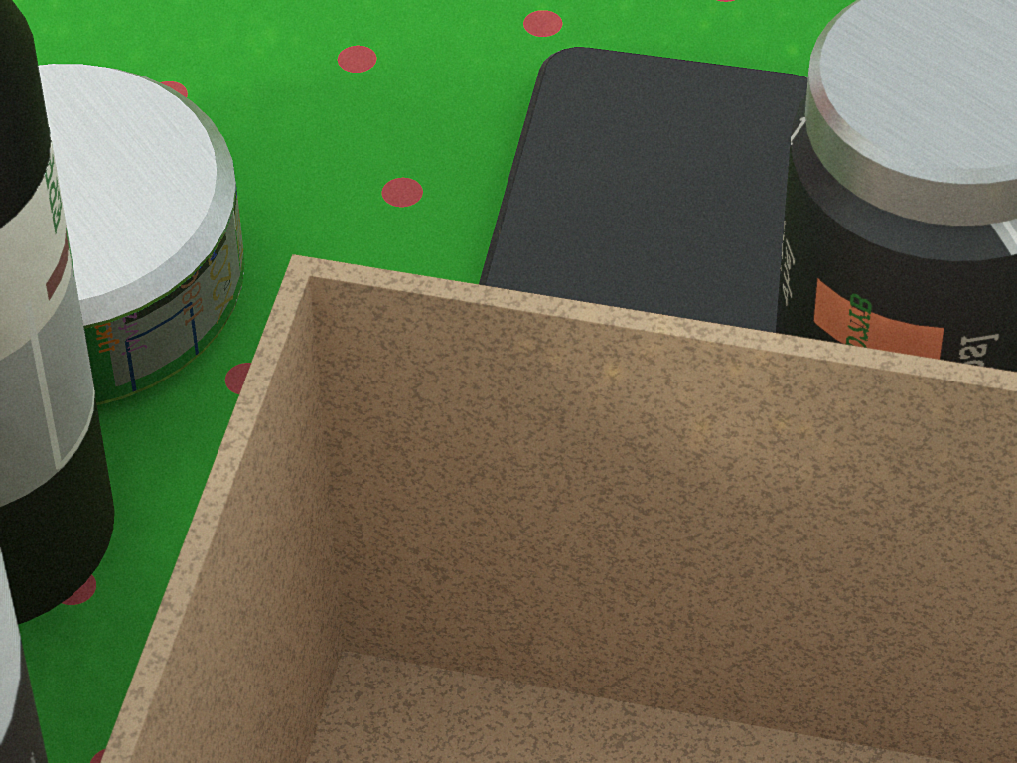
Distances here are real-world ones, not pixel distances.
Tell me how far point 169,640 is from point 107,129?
22.7 centimetres

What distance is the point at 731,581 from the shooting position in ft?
2.023

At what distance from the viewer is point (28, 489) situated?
0.646 meters

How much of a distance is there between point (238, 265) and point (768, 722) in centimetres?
17.0

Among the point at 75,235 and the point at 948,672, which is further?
the point at 75,235

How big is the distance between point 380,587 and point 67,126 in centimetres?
14.9

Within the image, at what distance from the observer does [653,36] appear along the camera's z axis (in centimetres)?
79.3

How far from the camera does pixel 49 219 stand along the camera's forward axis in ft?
1.997

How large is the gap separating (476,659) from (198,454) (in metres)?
0.090

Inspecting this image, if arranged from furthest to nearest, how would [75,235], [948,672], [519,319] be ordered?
[75,235], [948,672], [519,319]

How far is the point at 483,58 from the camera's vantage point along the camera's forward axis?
788 millimetres

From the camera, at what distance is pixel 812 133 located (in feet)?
1.937

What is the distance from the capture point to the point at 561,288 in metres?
0.725

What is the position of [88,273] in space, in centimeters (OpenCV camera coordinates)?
(-9.3, -2.4, 69.4)

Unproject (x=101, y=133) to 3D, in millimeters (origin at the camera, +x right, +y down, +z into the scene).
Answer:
(-94, -57, 722)

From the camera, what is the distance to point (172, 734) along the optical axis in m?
0.532

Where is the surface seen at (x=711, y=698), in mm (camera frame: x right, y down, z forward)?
(42, 66, 648)

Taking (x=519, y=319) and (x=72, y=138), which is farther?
(x=72, y=138)

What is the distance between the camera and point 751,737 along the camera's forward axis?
0.650m

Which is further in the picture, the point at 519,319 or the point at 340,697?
the point at 340,697

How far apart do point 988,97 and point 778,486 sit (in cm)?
8.2

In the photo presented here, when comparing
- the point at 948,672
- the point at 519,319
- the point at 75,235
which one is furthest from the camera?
the point at 75,235

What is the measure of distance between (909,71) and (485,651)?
6.08 inches
